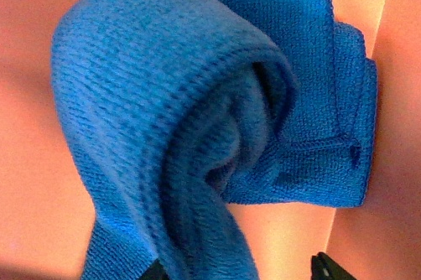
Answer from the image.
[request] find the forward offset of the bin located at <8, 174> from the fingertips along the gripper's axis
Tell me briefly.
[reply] 7.9cm in the pointing direction.
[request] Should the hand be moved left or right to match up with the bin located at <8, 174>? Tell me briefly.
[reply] Left.
